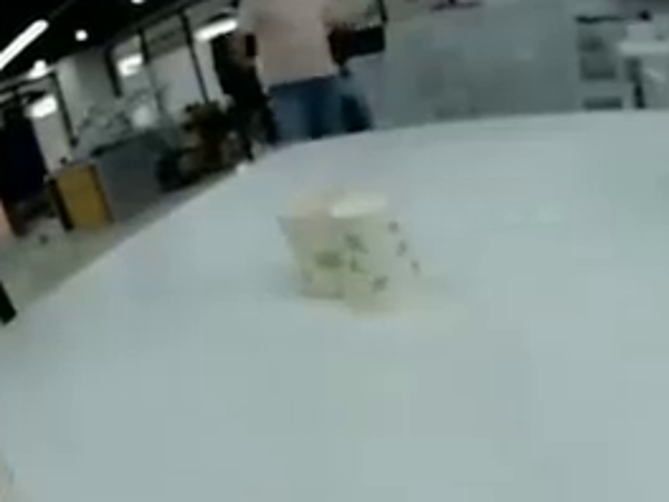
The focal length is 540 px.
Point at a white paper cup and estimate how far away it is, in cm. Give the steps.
Position in the image: (381, 270)
Edge pixels: (343, 254), (408, 245)
Apparent size = sqrt((408 - 343)**2 + (254 - 245)**2) = 66 px
True size ~ 5.1 cm
Distance = focal length * true size / apparent size = 540 * 5.1 / 66 = 41.7 cm
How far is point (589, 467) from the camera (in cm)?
24.2
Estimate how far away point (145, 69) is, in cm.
553.0
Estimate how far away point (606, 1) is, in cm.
393.9
